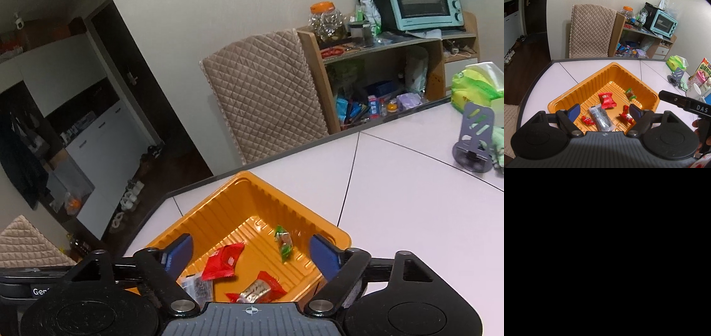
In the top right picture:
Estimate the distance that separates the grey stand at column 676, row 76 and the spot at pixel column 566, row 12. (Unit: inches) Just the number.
46.8
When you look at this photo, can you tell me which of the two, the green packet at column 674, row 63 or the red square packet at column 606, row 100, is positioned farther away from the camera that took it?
green packet
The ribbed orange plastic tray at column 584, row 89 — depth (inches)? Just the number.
10.6
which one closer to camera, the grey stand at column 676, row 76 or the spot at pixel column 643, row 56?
grey stand at column 676, row 76
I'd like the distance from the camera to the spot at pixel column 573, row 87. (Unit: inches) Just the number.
9.7
